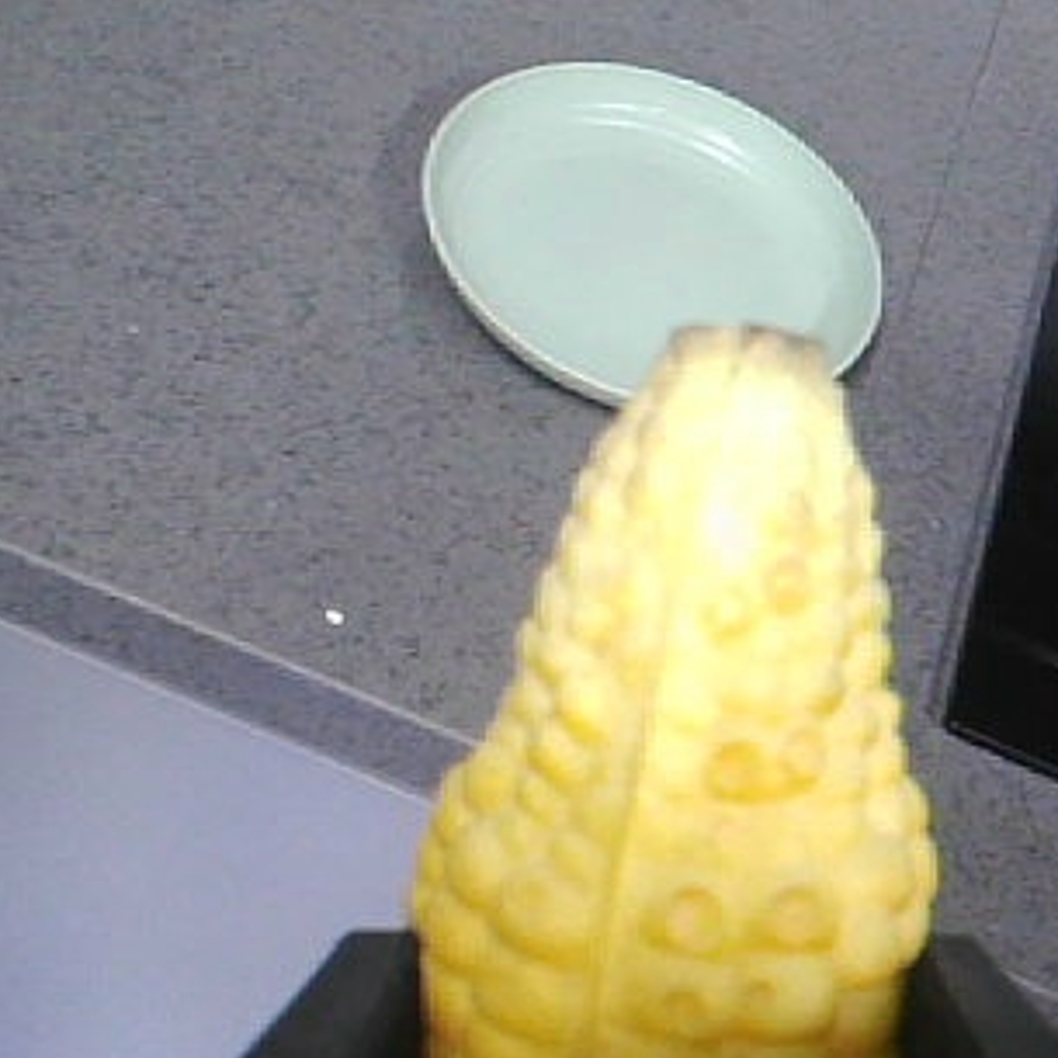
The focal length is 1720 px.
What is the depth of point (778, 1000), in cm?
10.4
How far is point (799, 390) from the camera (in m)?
0.107
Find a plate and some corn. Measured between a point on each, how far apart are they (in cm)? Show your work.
Plate: at (615, 202), depth ≈ 68.6 cm
Corn: at (678, 862), depth ≈ 10.3 cm
Offset across the image ≈ 18.4 cm
Depth offset = 68.6 - 10.3 = 58.3 cm
Straight-line distance = sqrt(offset across the image^2 + depth offset^2) = sqrt(18.4^2 + 58.3^2) = 61.1 cm
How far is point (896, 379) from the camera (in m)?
0.728
